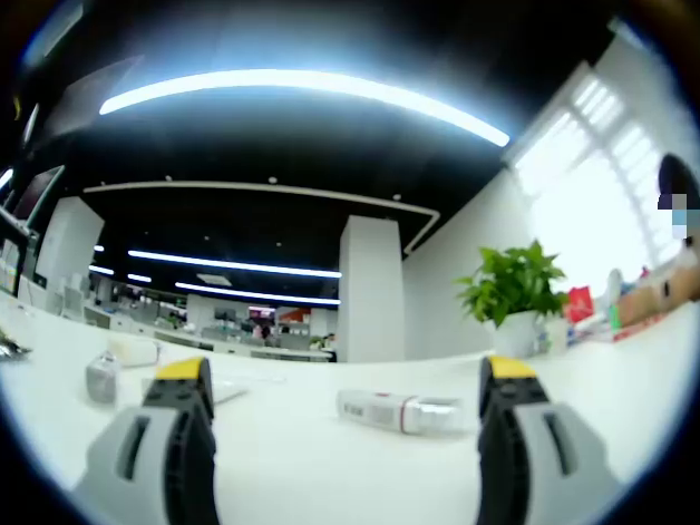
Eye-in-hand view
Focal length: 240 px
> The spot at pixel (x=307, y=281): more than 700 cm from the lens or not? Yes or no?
no
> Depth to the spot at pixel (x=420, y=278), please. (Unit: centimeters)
337.6 cm
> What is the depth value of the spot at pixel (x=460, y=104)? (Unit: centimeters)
159.1 cm
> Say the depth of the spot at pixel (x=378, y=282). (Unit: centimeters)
293.3 cm
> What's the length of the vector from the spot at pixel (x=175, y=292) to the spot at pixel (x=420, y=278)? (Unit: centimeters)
531.2 cm
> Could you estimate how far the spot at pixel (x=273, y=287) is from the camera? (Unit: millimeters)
4817 mm
